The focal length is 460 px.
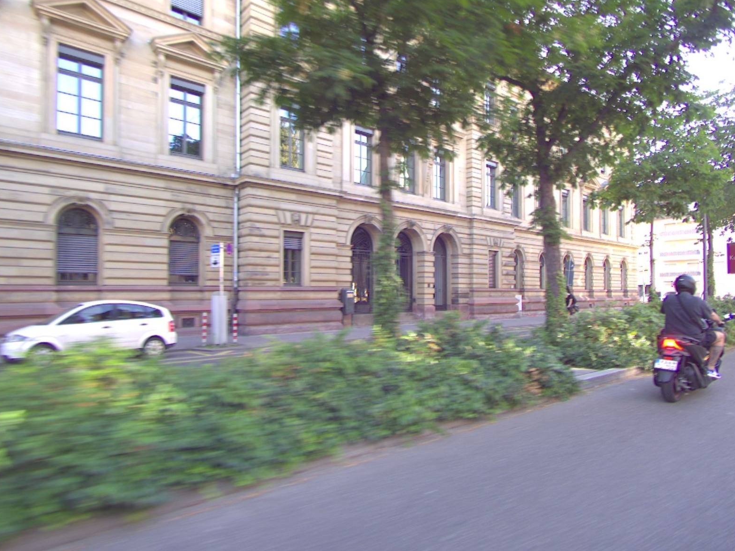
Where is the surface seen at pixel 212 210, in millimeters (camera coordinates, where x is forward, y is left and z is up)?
(17414, 5883, 2348)

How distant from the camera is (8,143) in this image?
517 inches

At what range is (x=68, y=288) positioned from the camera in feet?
47.8

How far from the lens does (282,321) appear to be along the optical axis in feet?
59.5

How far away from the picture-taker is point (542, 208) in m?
11.5

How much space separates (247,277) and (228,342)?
10.6ft

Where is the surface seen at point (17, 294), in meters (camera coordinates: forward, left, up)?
(13.41, 10.35, -0.55)

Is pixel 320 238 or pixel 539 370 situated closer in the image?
pixel 539 370

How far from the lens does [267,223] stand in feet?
58.8

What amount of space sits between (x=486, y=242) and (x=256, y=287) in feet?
49.8

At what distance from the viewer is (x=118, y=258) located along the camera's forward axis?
15274 mm

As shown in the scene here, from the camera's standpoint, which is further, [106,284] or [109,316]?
[106,284]

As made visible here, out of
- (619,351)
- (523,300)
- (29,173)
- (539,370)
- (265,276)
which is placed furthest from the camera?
(523,300)

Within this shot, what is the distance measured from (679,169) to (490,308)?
14.3 m

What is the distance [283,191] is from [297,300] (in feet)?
13.9

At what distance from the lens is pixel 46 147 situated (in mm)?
13736

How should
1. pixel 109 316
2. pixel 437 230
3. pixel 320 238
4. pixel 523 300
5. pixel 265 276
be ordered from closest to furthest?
pixel 109 316, pixel 265 276, pixel 320 238, pixel 437 230, pixel 523 300

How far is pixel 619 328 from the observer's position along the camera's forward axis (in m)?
10.1

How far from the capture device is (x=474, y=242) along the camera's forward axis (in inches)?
1053

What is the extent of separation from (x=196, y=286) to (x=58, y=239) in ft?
15.3

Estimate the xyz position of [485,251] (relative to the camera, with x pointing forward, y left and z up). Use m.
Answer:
(27.53, -6.94, 1.36)

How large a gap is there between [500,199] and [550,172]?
17800 mm

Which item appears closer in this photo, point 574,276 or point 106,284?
point 106,284
